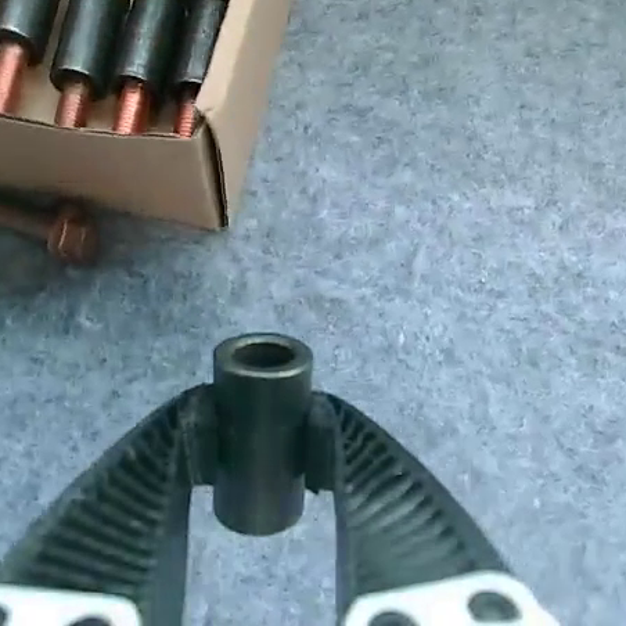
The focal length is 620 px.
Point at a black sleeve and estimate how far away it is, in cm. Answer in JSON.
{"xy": [258, 439], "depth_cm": 11.5}
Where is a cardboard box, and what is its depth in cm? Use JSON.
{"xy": [61, 171], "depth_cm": 17.0}
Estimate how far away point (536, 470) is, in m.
0.18
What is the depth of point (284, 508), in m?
0.12
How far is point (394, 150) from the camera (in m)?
0.21
